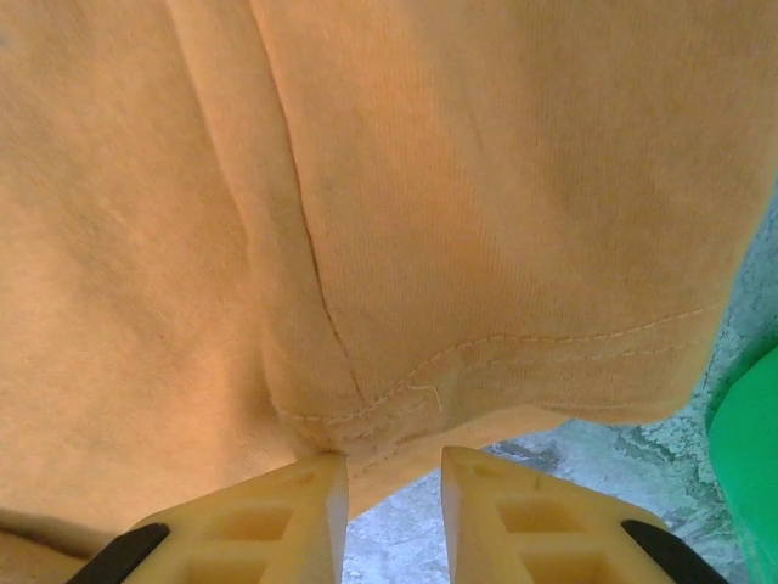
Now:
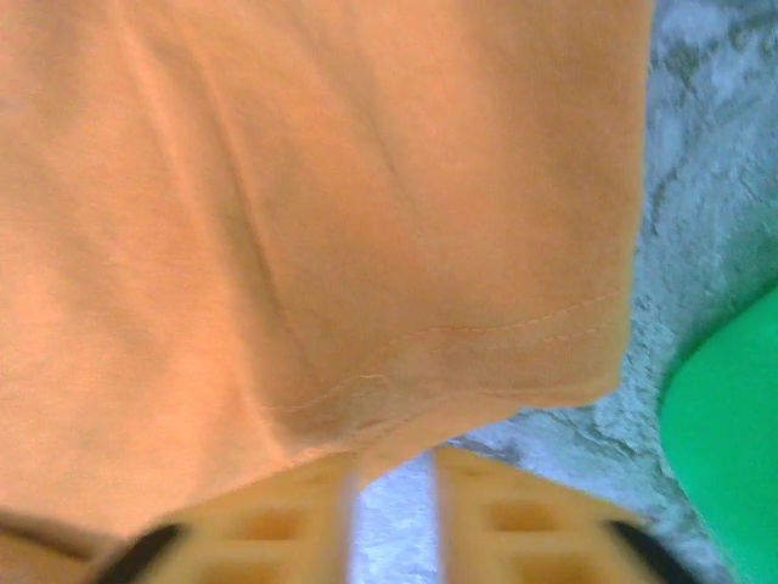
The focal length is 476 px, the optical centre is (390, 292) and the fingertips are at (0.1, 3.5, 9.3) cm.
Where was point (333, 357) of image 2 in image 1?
[381, 365]
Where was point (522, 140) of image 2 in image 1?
[640, 115]
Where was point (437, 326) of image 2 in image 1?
[503, 334]
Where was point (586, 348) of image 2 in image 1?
[670, 365]
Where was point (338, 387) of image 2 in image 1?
[383, 399]
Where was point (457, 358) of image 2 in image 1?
[520, 369]
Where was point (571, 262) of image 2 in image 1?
[674, 269]
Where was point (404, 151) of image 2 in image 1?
[497, 125]
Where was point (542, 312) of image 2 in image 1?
[629, 323]
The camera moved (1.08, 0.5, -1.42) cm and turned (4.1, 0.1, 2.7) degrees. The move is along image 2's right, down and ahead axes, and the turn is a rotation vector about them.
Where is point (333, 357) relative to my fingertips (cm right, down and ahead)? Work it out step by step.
Match in image 1: (381, 365)
Lens distortion: small
Corrected for the turn = (381, 365) rotated by (-4.1, -0.1, -2.7) degrees = (384, 401)
Disparity in x = 384 - 333 = 51 px
Pixels from centre = 384 - 390 = -6 px
Depth = (focal length * move right - pixels from centre * move ahead) / disparity = (476 * 1.08 - (-6) * (-1.42)) / 51 = (514.08 - 8.52) / 51 = 505.56 / 51 = 9.9 cm
Right of the camera = (x - centre x) * depth / focal length = (333 - 390) * 9.9 / 476 = -1.2 cm
Down from the camera = (y - centre y) * depth / focal length = (357 - 292) * 9.9 / 476 = 1.4 cm
Offset = (right, down, depth) - fingertips = (-1.2, 1.4, 9.9) - (0.1, 3.5, 9.3) = (-1.3, -2.1, 0.6) cm
Between the fingers? maybe
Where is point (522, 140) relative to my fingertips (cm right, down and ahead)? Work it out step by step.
Match in image 1: (640, 115)
Lens distortion: small
Corrected for the turn = (640, 115) rotated by (-4.1, -0.1, -2.7) degrees = (625, 142)
Disparity in x = 625 - 522 = 103 px
Pixels from centre = 625 - 390 = 235 px
Depth = (focal length * move right - pixels from centre * move ahead) / disparity = (476 * 1.08 - 235 * (-1.42)) / 103 = (514.08 - (-333.7)) / 103 = 847.78 / 103 = 8.2 cm
Right of the camera = (x - centre x) * depth / focal length = (522 - 390) * 8.2 / 476 = 2.3 cm
Down from the camera = (y - centre y) * depth / focal length = (140 - 292) * 8.2 / 476 = -2.6 cm
Offset = (right, down, depth) - fingertips = (2.3, -2.6, 8.2) - (0.1, 3.5, 9.3) = (2.2, -6.1, -1.1) cm
Between the fingers? no
